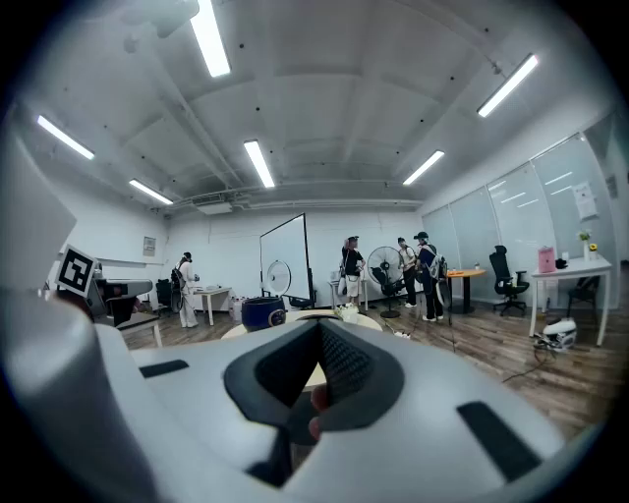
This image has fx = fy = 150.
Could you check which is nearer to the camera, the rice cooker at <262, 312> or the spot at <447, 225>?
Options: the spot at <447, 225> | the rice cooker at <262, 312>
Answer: the rice cooker at <262, 312>
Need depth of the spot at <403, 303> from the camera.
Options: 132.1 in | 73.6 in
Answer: 132.1 in
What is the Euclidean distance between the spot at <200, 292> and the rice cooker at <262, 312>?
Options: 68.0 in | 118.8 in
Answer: 118.8 in
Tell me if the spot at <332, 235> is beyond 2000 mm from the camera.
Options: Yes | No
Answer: Yes
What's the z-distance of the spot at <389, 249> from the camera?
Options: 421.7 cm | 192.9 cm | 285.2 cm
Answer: 285.2 cm
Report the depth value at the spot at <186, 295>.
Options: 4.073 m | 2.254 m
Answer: 2.254 m
